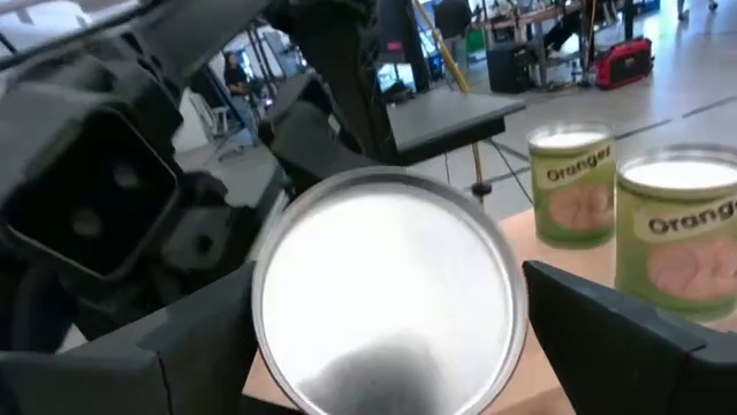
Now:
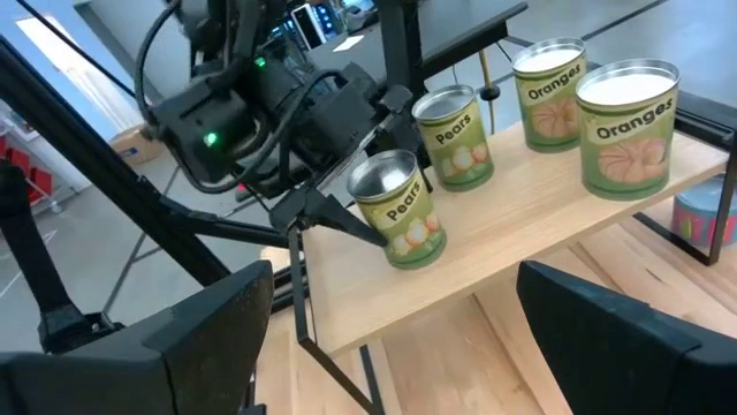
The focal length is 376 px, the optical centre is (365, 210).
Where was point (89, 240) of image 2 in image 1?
hidden
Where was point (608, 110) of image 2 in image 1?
[669, 195]
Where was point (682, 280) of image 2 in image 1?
out of view
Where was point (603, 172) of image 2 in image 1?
[654, 279]
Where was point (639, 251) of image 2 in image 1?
hidden
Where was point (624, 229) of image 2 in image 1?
hidden
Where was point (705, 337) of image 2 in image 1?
on the gripper
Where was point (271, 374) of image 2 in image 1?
out of view
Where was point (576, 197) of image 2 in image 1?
hidden
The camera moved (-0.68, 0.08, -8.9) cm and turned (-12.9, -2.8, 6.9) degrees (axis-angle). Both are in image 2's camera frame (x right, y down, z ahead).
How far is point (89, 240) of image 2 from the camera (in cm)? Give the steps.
Match in image 1: hidden, so can't triangulate
Depth by eye: about 361.6 cm
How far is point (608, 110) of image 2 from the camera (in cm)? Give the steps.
Match in image 1: (669, 195)
Lens distortion: small
Without the rotation = (669, 195) rotated by (12.9, 2.8, -6.9) degrees = (707, 64)
Disparity in x = 707 - 608 = 99 px
Pixels from centre = 707 - 365 = 342 px
Depth = (focal length * move right - pixels from centre * move ahead) / disparity = (376 * (-0.68) - 342 * (-8.9)) / 99 = (-255.68 - (-3043.8)) / 99 = 2788.12 / 99 = 28.2 cm
